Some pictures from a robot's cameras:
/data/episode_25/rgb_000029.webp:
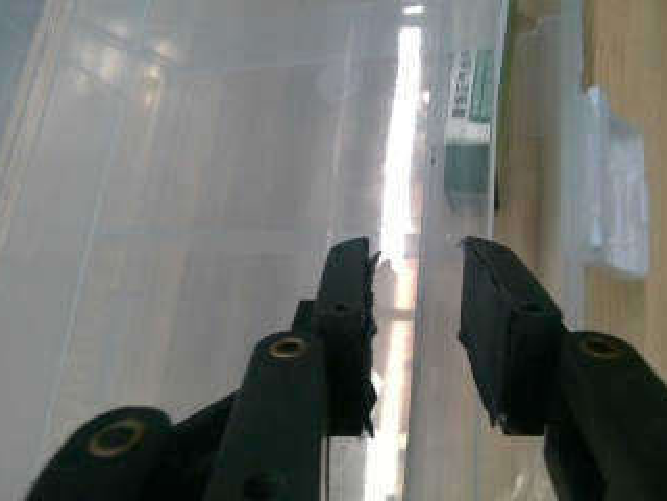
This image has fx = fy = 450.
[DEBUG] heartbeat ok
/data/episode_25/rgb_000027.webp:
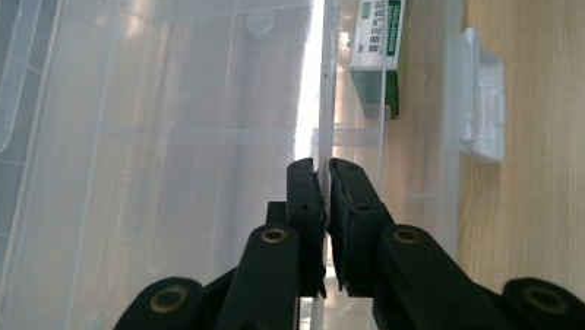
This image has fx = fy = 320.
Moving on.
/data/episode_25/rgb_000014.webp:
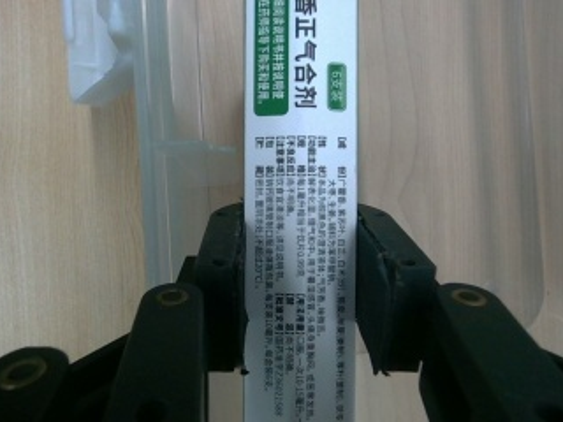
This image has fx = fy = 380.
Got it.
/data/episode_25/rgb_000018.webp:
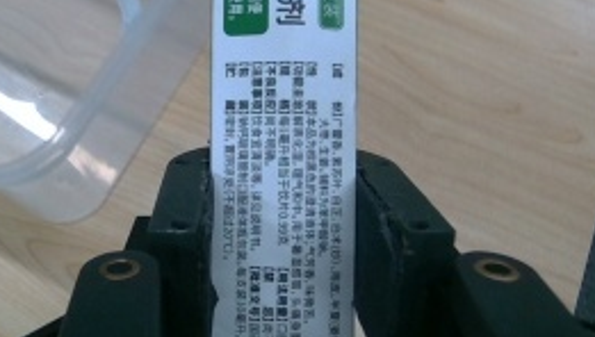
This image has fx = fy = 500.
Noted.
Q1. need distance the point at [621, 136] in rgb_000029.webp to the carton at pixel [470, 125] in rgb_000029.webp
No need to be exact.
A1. It comes to 0.07 m.

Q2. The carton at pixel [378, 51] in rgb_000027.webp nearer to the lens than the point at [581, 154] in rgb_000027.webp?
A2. yes

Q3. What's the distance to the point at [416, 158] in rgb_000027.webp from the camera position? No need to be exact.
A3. 0.26 m or so.

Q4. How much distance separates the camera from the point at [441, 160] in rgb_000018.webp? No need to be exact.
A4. Approximately 0.33 m.

